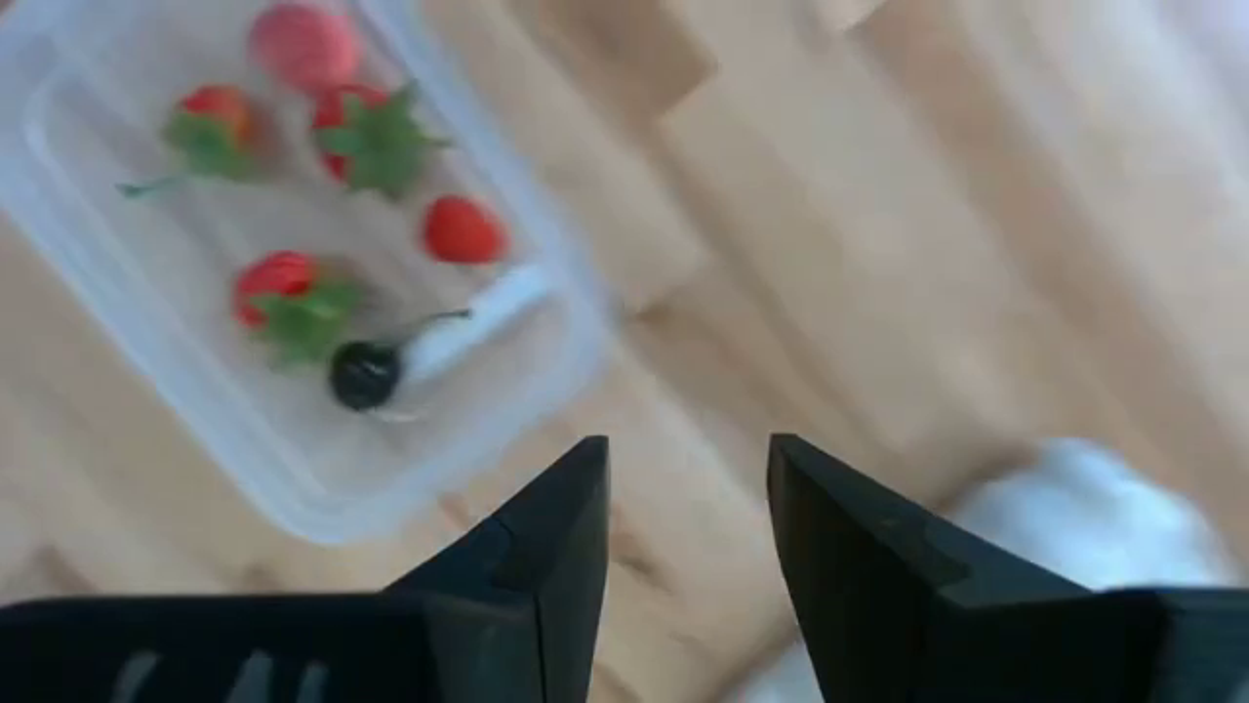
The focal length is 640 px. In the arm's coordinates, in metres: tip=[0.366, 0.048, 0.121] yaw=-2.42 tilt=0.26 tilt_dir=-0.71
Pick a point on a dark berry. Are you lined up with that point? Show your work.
Dark berry: at (362, 377)
Going straight down, the gripper lands at: (676, 366)
Gap right in the picture ≈ -0.110 m
Gap up in the picture ≈ -0.002 m
Picture right, in the arm's axes = (cos(yaw), sin(yaw)) = (cos(-2.42), sin(-2.42)) = (-0.751, -0.661)
Picture up, in the arm's axes = (-sin(yaw), cos(yaw)) = (0.661, -0.751)
Move = gap right × picture right + gap up × picture up = -0.110 × (-0.751, -0.661) + (-0.002) × (0.661, -0.751) = (0.081, 0.074) m
New position = tip + move = (0.366, 0.048) + (0.081, 0.074) = (0.447, 0.122) m
Length of the move = √(0.081² + 0.074²) = 0.110 m
Lined up (within 0.02 m)? 0.110 ≥ 0.02, so no
